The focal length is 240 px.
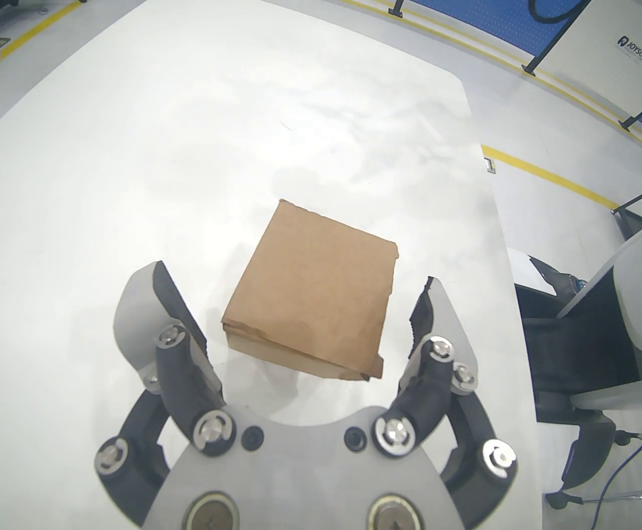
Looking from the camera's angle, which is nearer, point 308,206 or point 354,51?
point 308,206

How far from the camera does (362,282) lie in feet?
0.42

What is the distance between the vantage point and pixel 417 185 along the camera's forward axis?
0.30 m

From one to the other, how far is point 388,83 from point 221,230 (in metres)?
0.39

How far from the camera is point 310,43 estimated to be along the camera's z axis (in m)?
0.39

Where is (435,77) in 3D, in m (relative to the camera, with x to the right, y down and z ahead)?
(0.250, -0.372, 0.442)

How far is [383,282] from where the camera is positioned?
0.433ft

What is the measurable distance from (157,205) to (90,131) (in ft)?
0.40

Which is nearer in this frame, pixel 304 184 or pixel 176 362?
pixel 176 362

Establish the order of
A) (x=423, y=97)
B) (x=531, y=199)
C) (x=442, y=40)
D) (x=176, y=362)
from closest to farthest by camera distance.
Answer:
(x=176, y=362) < (x=423, y=97) < (x=531, y=199) < (x=442, y=40)

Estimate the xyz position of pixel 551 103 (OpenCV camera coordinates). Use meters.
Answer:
(2.246, -1.518, 1.968)

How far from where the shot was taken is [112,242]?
7.49 inches

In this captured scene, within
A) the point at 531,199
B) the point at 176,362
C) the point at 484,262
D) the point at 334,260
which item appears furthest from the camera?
the point at 531,199

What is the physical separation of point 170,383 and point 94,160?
0.842 feet

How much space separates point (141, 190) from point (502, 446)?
28.4 cm

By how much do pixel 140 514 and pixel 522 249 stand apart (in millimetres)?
1560

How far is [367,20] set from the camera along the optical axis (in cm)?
190.6

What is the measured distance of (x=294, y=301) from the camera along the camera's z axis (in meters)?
0.12

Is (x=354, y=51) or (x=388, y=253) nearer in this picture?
(x=388, y=253)

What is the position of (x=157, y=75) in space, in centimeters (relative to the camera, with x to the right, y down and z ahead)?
(-18.7, -24.2, 28.1)

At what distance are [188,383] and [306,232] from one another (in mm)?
93

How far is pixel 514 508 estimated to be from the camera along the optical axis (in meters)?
0.17

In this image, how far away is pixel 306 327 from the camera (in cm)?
11.2
